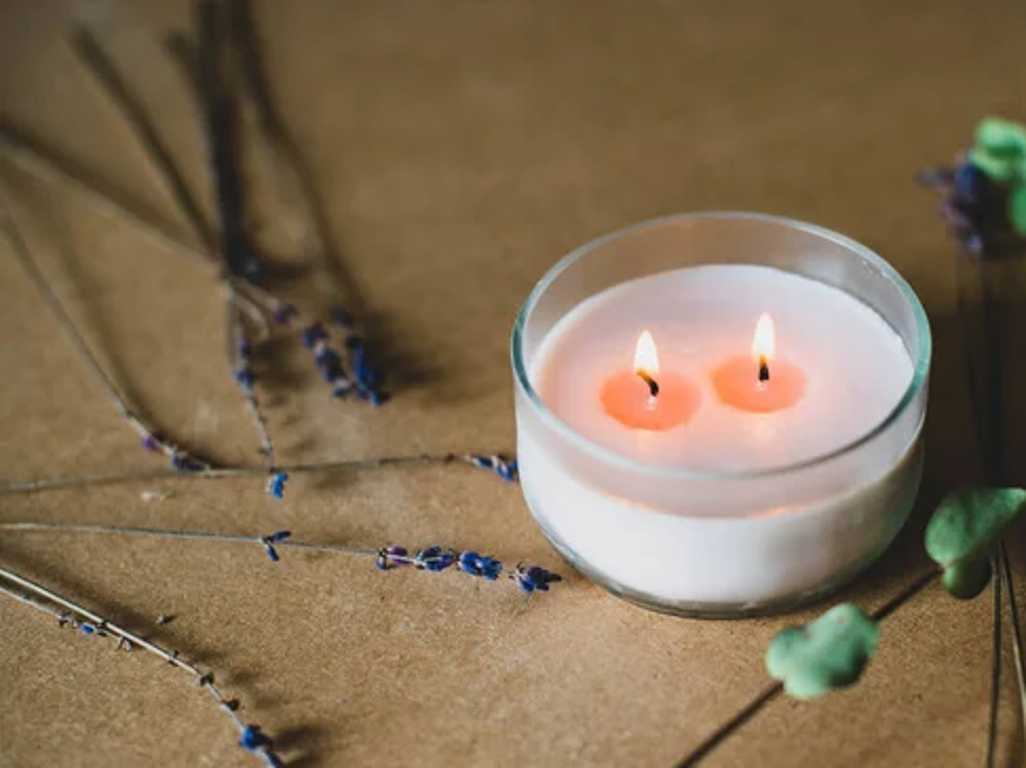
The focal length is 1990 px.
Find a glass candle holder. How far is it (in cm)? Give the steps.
Pixel: (718, 505)
Endpoints: (647, 606), (811, 226)
Size in the image = √((811 − 647)² + (606 − 226)²) = 414 px
Physical size ≈ 9.4 cm
Distance from the camera = focal length × physical size ÷ size in the image = 1990 × 9.4 ÷ 414 = 45.2 cm
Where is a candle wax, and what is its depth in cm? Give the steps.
Pixel: (716, 336)
Endpoints: (539, 361), (910, 370)
Size in the image = √((910 − 539)² + (370 − 361)²) = 371 px
Physical size ≈ 9.0 cm
Distance from the camera = focal length × physical size ÷ size in the image = 1990 × 9.0 ÷ 371 = 48.3 cm
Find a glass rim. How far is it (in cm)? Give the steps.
Pixel: (710, 473)
Endpoints: (511, 355), (929, 338)
Size in the image = √((929 − 511)² + (355 − 338)²) = 418 px
Physical size ≈ 9.5 cm
Distance from the camera = focal length × physical size ÷ size in the image = 1990 × 9.5 ÷ 418 = 45.2 cm
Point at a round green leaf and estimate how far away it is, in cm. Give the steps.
Pixel: (824, 653)
Endpoints: (771, 676), (877, 625)
Size in the image = √((877 − 771)² + (676 − 625)²) = 118 px
Physical size ≈ 2.5 cm
Distance from the camera = focal length × physical size ÷ size in the image = 1990 × 2.5 ÷ 118 = 42.2 cm
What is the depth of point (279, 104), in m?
0.66
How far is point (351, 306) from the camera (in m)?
0.57
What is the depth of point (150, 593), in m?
0.48
